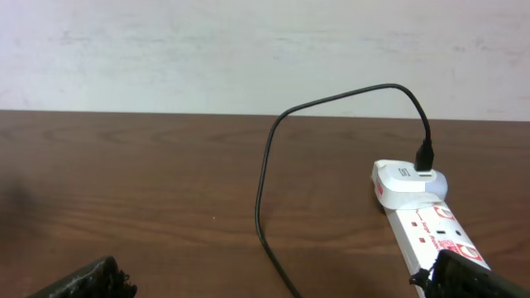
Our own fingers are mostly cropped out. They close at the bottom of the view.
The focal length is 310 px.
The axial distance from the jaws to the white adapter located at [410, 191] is 0.208 m.
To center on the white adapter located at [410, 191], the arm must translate right.
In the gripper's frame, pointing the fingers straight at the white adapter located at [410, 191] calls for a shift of 0.142 m to the right and 0.080 m down.
